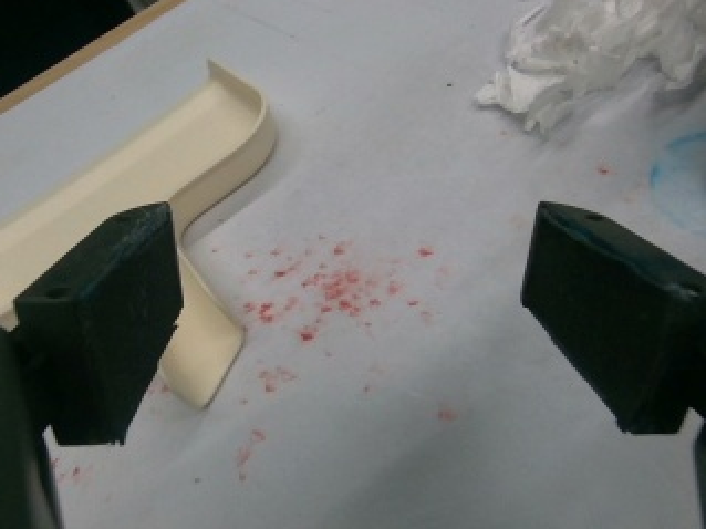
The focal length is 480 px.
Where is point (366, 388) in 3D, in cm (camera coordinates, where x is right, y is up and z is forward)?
(0.4, -3.8, 14.8)

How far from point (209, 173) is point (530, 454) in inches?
6.30

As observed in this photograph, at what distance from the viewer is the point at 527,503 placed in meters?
0.120

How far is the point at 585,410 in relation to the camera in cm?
13.0

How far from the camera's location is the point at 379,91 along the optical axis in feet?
0.779

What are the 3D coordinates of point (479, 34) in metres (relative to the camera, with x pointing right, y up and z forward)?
(0.063, 0.116, 0.244)

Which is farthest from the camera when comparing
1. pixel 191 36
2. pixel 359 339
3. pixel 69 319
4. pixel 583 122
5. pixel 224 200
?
pixel 191 36

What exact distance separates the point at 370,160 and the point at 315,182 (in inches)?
1.02

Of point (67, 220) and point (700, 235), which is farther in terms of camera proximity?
point (67, 220)

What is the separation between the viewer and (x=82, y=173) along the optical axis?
0.855ft

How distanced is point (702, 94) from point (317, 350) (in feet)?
0.556

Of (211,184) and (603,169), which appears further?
(211,184)

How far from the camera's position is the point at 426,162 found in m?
0.199

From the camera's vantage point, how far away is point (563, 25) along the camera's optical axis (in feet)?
0.749

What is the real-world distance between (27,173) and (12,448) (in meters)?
0.294

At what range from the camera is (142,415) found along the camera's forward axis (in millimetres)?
162

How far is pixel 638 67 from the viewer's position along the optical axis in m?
0.196
